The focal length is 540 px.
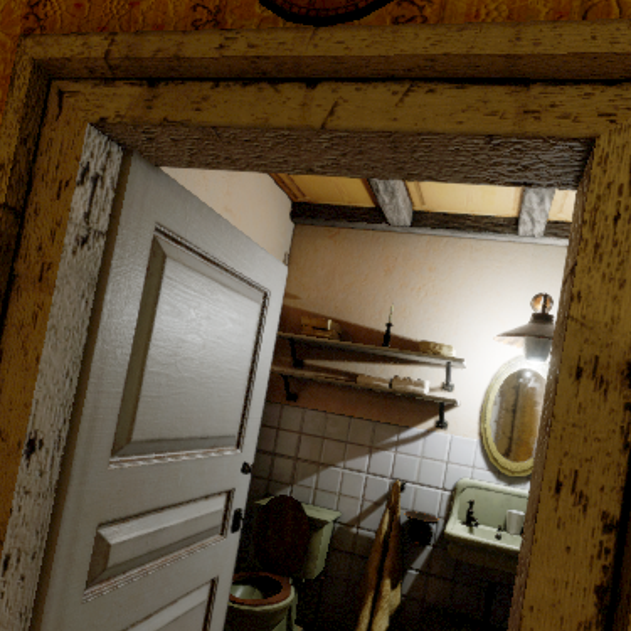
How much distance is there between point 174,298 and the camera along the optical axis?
5.51ft

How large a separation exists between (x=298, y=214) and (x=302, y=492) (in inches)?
78.6

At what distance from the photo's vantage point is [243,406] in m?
2.25

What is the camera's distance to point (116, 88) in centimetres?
134

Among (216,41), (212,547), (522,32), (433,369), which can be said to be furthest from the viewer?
(433,369)

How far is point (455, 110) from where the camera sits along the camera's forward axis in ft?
3.50

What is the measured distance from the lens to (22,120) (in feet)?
4.45

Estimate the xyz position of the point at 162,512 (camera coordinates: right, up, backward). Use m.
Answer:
(-0.51, -0.66, -1.76)

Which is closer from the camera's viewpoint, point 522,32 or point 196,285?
point 522,32

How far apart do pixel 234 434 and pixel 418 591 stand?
2.04 meters

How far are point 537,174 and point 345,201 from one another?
2731 mm

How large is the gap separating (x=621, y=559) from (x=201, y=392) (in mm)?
1392

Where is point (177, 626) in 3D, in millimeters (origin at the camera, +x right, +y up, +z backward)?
(-505, -1148, -1889)

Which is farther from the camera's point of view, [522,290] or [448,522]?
[522,290]

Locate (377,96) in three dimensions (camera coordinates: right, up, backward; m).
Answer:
(0.13, 0.43, -1.12)

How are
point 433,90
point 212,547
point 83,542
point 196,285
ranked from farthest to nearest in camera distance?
1. point 212,547
2. point 196,285
3. point 83,542
4. point 433,90

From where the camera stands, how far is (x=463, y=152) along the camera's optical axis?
1122mm

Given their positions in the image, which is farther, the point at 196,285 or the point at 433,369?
the point at 433,369

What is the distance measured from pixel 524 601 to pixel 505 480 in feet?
8.76

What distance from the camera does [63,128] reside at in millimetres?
1364

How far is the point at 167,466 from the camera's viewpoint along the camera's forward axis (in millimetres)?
1730

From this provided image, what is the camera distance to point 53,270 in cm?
130

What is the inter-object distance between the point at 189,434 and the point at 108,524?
40 centimetres
